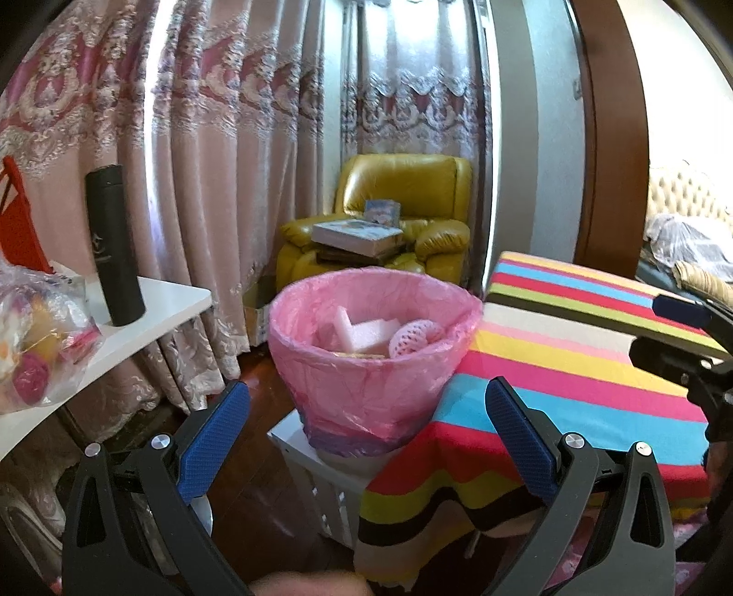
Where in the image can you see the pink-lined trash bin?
[374, 353]

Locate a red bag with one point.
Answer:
[19, 225]

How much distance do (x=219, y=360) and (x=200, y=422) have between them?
1.130 meters

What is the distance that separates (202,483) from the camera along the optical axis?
0.061 meters

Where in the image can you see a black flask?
(115, 248)

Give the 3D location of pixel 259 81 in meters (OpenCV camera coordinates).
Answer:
(-0.511, -1.033, 0.949)

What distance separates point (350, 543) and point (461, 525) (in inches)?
20.33

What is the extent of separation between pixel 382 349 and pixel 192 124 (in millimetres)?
948

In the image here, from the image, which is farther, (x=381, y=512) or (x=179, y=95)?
(x=179, y=95)

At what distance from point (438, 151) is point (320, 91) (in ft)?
2.897

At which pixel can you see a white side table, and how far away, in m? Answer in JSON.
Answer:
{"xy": [151, 317], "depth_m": 0.326}

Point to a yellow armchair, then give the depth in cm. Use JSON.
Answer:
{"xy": [403, 206], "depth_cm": 160.4}

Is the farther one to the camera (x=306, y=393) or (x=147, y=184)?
(x=147, y=184)

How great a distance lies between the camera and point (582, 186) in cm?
70.1

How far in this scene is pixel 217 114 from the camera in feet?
2.653

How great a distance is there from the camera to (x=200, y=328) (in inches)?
35.25

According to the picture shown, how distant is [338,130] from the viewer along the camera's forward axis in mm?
1725

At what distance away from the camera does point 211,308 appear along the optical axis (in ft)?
3.120

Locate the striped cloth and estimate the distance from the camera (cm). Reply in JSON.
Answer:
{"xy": [573, 381], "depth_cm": 23.0}

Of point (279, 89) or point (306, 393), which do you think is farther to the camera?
point (279, 89)

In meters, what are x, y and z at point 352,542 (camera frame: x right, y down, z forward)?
(-0.041, 0.606, 0.520)

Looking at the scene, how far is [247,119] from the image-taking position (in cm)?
99.3

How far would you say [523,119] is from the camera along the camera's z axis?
1.221 meters
